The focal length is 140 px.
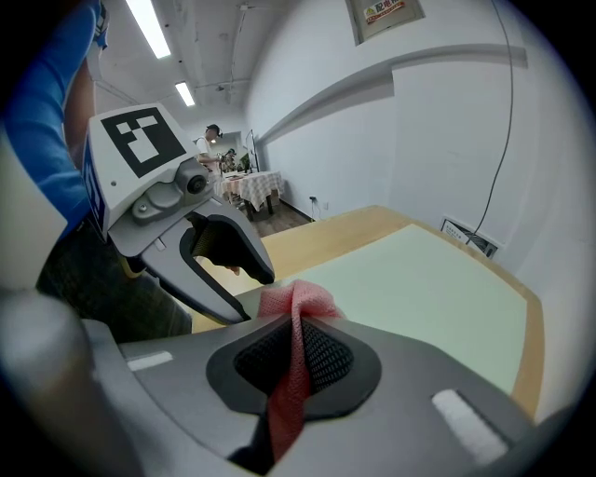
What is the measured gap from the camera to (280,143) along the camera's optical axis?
2.08 metres

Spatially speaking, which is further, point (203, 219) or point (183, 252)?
point (203, 219)

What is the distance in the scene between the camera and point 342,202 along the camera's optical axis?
51.96 inches

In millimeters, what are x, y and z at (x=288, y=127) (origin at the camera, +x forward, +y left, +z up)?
(1687, 149, 1645)

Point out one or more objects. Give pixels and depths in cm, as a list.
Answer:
- pink cloth (291,306): 11.0 cm

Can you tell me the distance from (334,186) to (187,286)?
4.777 ft

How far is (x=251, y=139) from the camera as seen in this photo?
2.83 metres

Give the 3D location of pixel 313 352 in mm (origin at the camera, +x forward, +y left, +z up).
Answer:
(81, -10, -75)

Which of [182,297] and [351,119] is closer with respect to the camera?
[182,297]

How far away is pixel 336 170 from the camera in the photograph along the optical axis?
1.22m

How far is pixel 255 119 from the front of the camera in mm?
2461

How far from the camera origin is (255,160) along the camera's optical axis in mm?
3054

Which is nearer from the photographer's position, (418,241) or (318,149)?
(418,241)

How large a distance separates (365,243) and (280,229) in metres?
1.75

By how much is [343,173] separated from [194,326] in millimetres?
1372

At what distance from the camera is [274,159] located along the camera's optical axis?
259.6 cm

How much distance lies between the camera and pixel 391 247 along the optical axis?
18.7 cm

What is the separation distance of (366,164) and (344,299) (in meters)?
1.11
